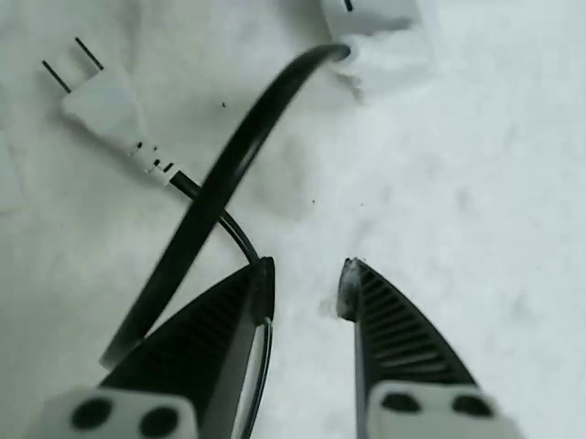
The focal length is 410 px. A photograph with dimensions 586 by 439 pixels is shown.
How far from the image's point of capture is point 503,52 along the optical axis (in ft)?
0.481

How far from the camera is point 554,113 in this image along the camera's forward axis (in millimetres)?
151

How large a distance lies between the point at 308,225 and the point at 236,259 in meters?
0.029

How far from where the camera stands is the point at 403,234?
0.504 ft

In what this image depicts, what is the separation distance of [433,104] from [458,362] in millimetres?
93

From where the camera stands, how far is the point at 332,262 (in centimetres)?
15.4

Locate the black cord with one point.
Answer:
[215,197]

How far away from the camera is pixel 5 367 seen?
0.152m

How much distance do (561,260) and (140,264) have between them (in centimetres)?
15.8

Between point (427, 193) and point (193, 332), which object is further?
point (427, 193)

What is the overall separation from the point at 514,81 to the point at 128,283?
0.514ft

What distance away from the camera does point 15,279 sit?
148 mm

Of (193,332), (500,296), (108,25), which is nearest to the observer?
(193,332)

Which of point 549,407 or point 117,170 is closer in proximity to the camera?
point 117,170

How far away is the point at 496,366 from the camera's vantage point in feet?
0.537

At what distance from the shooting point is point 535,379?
166 millimetres

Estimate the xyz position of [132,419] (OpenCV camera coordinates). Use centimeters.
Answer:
(-2.9, 3.4, 7.1)

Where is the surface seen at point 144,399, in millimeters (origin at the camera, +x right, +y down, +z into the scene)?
(-29, 33, 76)
